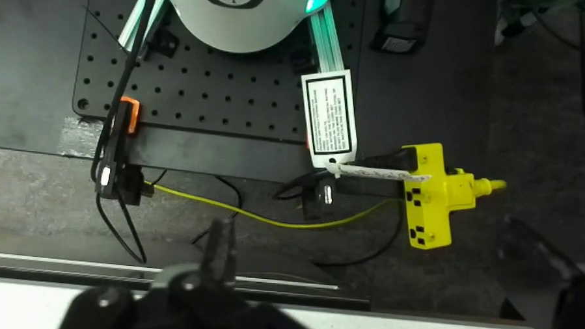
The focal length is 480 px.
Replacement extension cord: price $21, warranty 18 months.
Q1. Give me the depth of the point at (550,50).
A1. Around 1438 millimetres

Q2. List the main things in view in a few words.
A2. perforated black plate, round pale device, paper tag, yellow power block, cables

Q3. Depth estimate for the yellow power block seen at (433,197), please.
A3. Around 482 millimetres

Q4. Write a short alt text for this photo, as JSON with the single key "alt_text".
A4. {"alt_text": "Overhead view of a dark work surface with a perforated plate, a printed tag and a yellow power block on a cord."}

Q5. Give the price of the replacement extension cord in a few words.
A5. $21

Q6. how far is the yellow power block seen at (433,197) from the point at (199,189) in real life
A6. Around 948 millimetres

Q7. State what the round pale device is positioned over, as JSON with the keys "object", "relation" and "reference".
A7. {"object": "round pale device", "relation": "over", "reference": "black plate with holes"}

